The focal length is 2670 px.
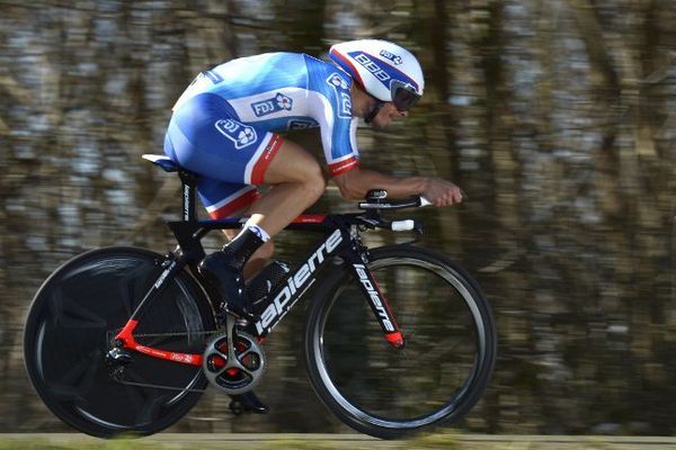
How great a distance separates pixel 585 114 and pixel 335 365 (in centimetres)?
189

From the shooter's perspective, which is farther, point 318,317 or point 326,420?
point 326,420

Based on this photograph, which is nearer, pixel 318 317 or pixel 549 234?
pixel 318 317

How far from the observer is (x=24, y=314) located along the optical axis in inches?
563

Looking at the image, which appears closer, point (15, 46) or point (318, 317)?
point (318, 317)

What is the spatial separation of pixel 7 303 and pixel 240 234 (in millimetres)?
3236

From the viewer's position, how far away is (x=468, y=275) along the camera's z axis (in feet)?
38.5

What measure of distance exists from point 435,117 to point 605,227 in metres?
1.08

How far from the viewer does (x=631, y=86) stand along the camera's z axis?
44.7 ft

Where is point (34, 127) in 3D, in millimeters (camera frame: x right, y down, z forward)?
(-1604, -515, 14094)

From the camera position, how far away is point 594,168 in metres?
13.8

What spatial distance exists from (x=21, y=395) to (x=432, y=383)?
93.5 inches

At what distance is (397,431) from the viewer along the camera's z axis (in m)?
11.8

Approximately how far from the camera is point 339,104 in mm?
11250

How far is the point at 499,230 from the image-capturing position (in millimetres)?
13812

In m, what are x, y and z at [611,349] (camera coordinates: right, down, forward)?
(1.43, 0.65, 13.99)

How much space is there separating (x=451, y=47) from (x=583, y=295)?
150cm

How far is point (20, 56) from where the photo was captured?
14.0 metres

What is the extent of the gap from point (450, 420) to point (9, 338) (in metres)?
3.44

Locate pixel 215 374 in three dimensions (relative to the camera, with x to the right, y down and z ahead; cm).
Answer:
(-53, 65, 1155)

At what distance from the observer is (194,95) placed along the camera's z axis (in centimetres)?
1143
